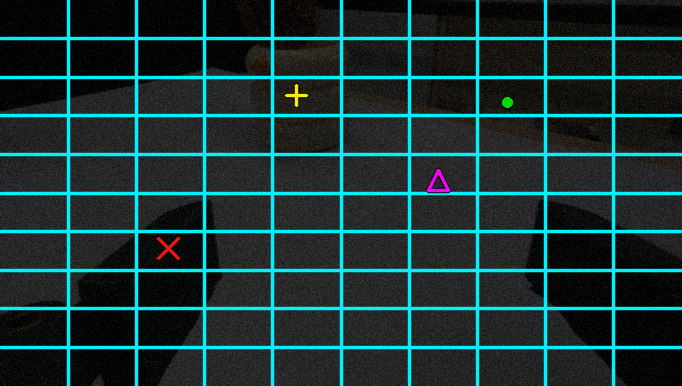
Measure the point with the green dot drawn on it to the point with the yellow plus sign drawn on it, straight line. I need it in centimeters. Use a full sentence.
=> The actual distance between the point with the green dot drawn on it and the point with the yellow plus sign drawn on it is close to 127.6 cm.
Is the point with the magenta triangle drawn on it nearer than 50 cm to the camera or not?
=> Yes
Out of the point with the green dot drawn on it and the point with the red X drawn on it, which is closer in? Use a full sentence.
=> Comparing the point with the green dot drawn on it and the point with the red X drawn on it, the smaller distance from the camera belongs to the point with the red X drawn on it.
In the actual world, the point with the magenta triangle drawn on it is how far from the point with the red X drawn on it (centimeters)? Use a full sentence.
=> The estimated distance from the point with the red X drawn on it to the point with the magenta triangle drawn on it is 27.1 cm.
